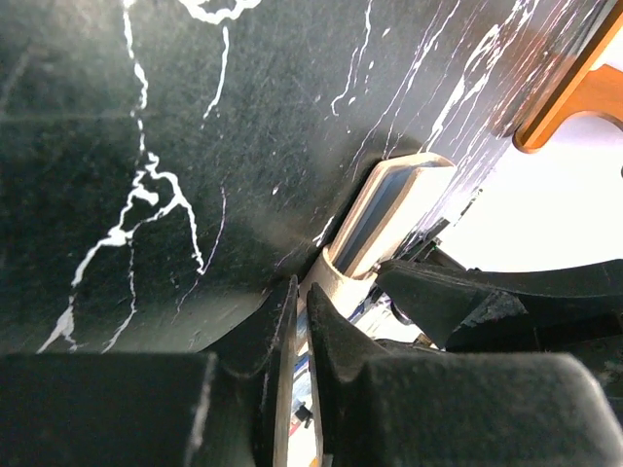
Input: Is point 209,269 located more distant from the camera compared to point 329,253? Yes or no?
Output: No
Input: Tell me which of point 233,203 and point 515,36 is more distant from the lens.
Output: point 515,36
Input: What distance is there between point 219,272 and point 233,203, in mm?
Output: 24
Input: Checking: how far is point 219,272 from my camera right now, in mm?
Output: 99
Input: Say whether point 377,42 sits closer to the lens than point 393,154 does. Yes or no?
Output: Yes
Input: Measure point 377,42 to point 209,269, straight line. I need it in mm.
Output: 66
